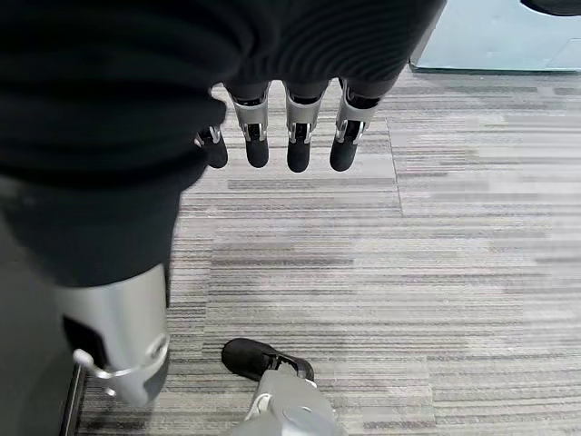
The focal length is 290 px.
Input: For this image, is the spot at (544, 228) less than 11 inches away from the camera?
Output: No.
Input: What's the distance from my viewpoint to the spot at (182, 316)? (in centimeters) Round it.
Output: That's 61 centimeters.
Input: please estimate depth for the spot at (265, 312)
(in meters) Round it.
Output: It's roughly 0.60 meters from the lens.
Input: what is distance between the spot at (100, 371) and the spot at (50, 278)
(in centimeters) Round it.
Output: Approximately 4 centimeters.
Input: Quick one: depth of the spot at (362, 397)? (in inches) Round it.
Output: I'd say 21 inches.
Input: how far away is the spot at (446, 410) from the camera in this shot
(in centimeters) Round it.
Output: I'd estimate 53 centimeters.
